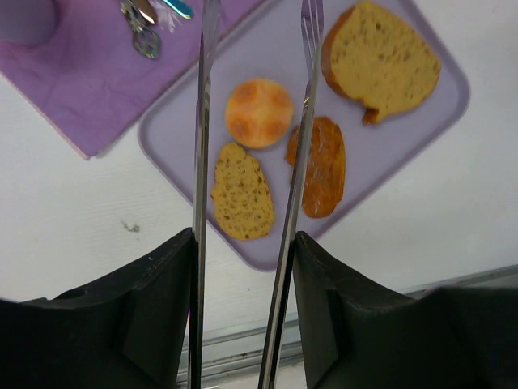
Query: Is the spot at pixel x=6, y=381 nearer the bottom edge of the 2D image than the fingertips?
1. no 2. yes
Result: 2. yes
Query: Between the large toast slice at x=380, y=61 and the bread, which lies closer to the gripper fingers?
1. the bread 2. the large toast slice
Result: 1. the bread
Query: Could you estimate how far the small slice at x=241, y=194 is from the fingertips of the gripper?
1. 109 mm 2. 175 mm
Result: 2. 175 mm
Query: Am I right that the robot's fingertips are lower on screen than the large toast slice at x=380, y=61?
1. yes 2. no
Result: 1. yes
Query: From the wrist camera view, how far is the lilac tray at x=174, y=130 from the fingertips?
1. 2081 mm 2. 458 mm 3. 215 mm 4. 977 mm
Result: 3. 215 mm
